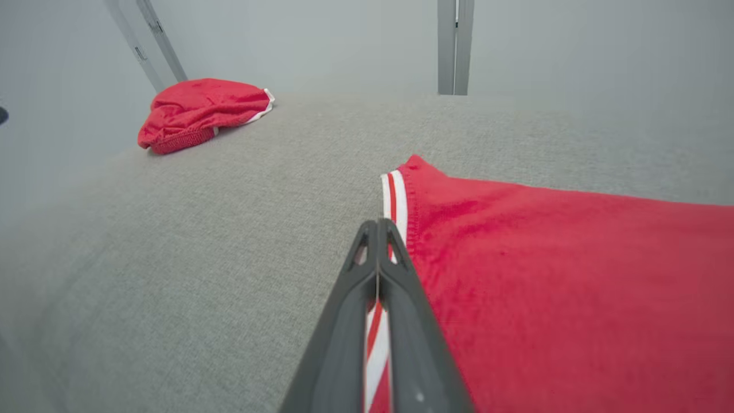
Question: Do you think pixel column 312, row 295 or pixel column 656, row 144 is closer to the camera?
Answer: Pixel column 312, row 295, by the look of it.

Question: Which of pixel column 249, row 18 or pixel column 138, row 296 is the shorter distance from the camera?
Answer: That would be pixel column 138, row 296.

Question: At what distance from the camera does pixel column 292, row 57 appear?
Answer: 83.1 cm.

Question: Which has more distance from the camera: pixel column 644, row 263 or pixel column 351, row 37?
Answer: Farther: pixel column 351, row 37

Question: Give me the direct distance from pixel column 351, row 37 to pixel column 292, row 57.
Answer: I get 21.5 cm.

